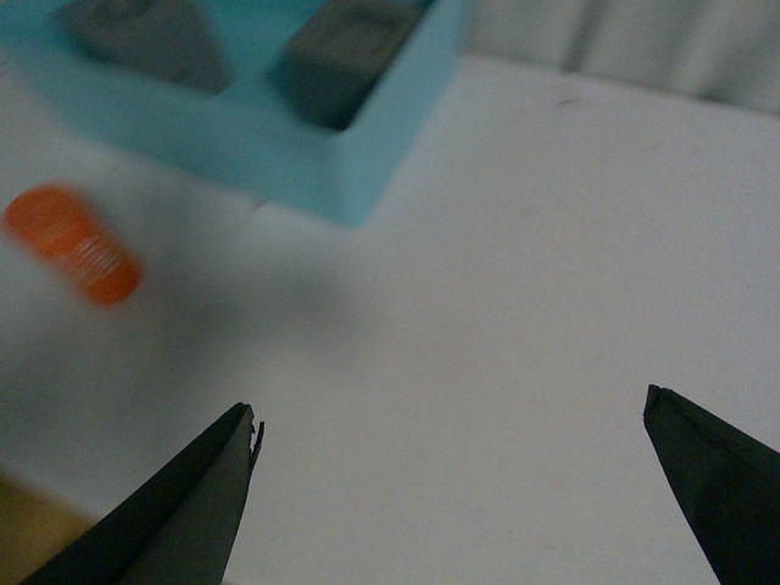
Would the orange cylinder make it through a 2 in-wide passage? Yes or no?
yes
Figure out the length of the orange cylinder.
around 3.7 in
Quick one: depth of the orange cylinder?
around 11.7 in
